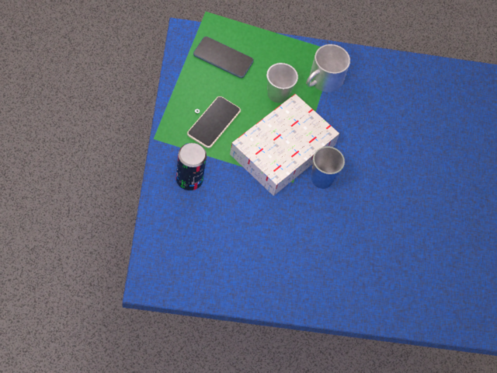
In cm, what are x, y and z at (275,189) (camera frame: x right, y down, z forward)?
(6.4, 0.8, 246.7)

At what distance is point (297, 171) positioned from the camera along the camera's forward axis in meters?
2.50

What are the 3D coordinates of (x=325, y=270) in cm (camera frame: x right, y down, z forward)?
(18.2, 19.6, 241.2)

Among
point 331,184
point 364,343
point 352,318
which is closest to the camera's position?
point 352,318

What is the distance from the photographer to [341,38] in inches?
138.73

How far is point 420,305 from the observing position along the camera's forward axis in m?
2.39

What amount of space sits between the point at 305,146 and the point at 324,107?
0.18 meters

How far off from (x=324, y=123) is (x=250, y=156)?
0.22 metres

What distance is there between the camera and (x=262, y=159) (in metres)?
2.47

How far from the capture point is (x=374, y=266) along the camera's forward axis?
2431 millimetres

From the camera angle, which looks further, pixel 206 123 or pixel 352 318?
pixel 206 123

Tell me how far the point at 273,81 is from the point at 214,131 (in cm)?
21.5

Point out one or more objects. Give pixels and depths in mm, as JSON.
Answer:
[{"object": "mug", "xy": [328, 68], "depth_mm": 2694}]

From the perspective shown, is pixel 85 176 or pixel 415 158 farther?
pixel 85 176

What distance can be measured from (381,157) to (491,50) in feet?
3.88

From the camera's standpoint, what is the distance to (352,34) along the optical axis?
11.605 ft

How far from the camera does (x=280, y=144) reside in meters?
2.50

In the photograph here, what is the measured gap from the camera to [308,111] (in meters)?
2.56
